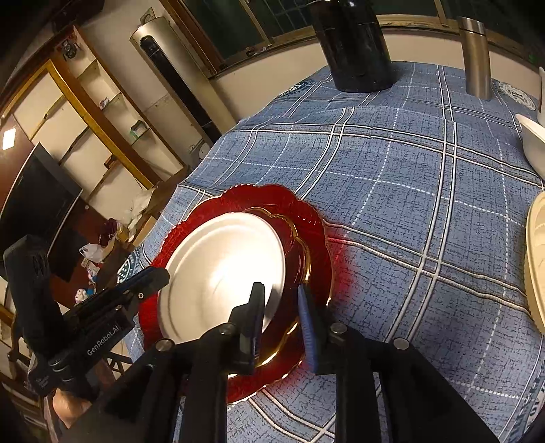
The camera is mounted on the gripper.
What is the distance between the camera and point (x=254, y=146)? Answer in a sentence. From where the picture was taken, point (x=254, y=146) is about 13.9 in away.
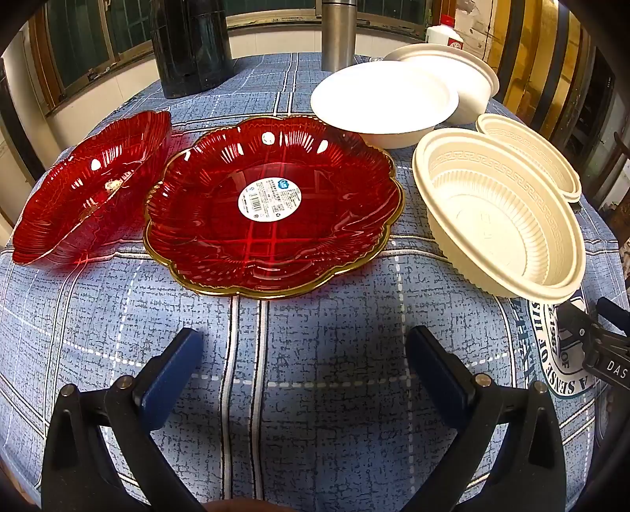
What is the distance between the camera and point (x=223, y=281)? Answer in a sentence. From where the picture was taken, point (x=223, y=281) is about 4.4 in away.
